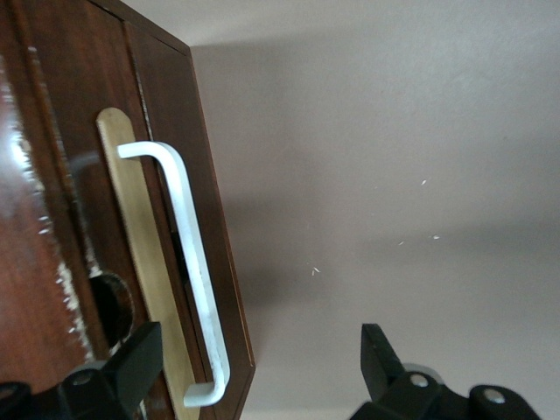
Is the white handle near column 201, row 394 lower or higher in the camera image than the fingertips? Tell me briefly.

In the camera image, the white handle near column 201, row 394 appears lower than the fingertips.

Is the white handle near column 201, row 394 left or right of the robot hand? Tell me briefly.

Confirmed: left.

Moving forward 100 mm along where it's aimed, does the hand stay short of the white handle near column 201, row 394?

Nope

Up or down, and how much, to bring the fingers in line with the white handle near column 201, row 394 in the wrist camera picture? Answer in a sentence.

Offset is 56 mm down.

